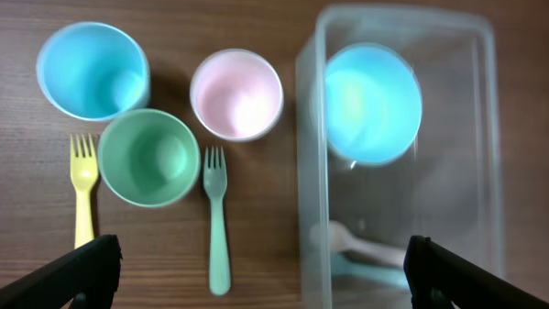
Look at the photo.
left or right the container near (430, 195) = right
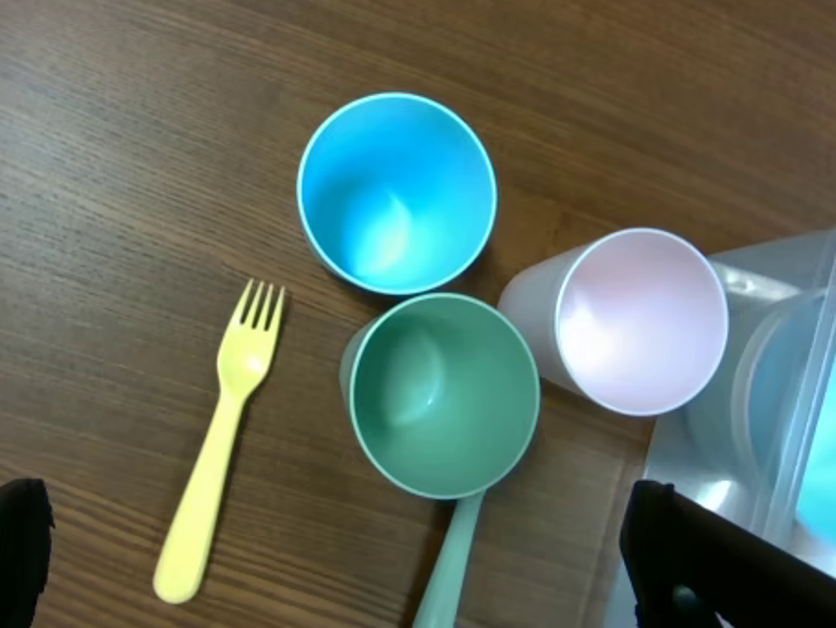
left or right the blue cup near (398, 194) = right
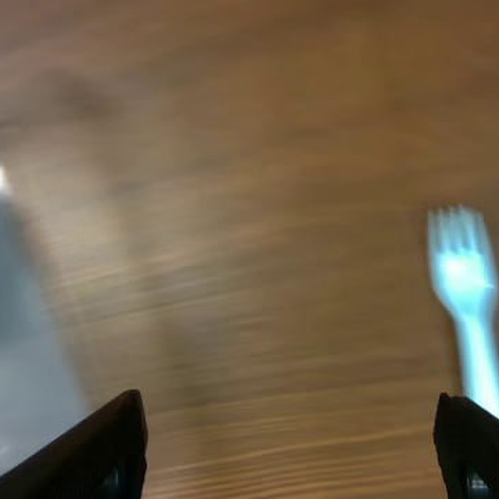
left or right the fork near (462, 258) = right
